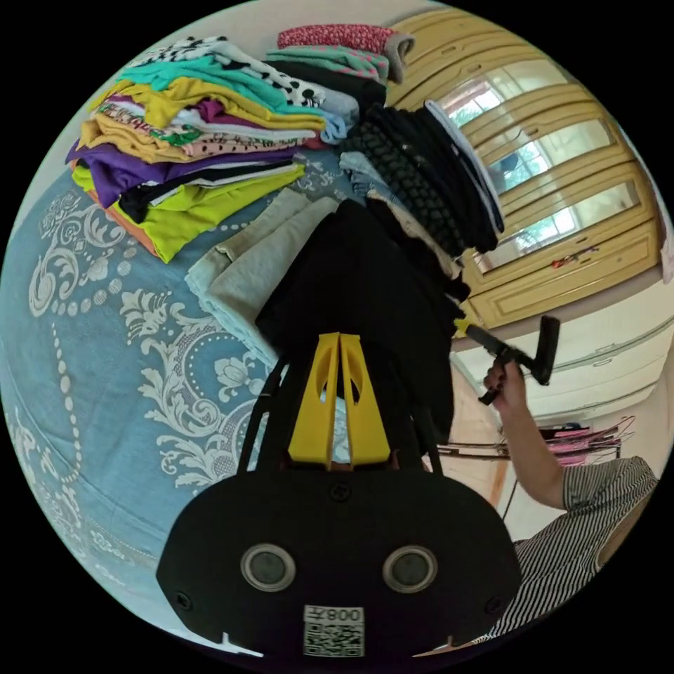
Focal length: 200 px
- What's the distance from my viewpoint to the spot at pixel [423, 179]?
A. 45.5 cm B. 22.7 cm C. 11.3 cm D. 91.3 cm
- A
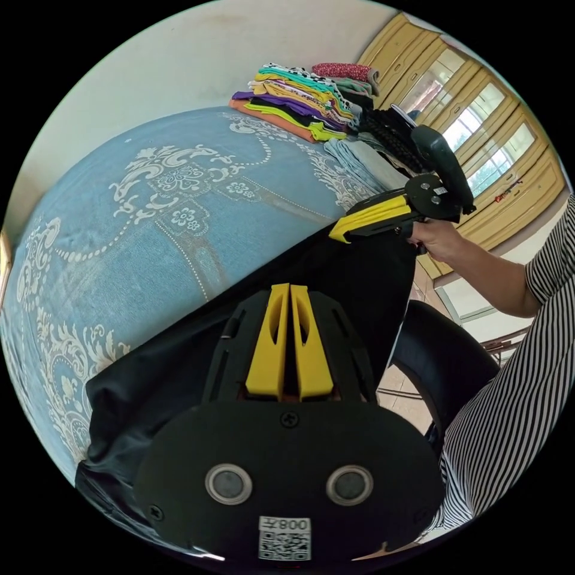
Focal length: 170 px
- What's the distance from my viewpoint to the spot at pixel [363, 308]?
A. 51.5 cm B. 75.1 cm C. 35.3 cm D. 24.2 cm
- C
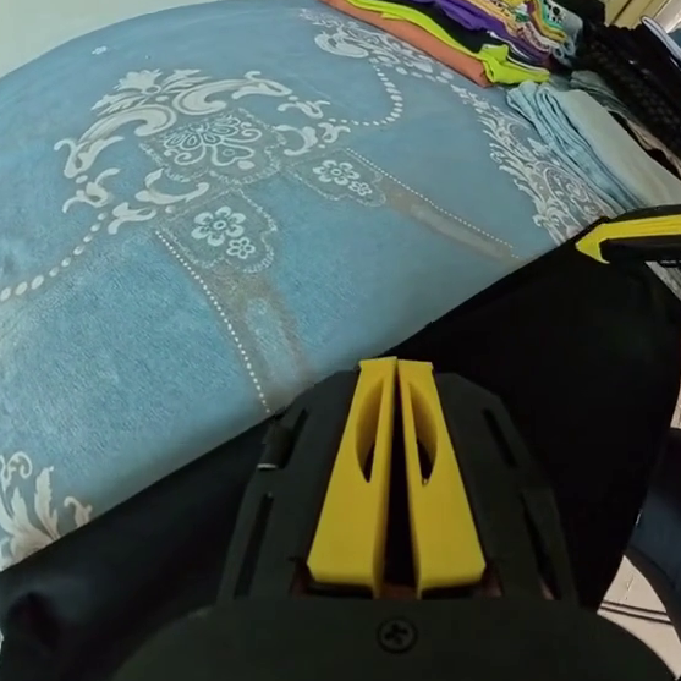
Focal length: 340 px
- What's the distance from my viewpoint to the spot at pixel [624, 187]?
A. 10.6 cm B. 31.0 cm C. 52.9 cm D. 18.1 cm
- C
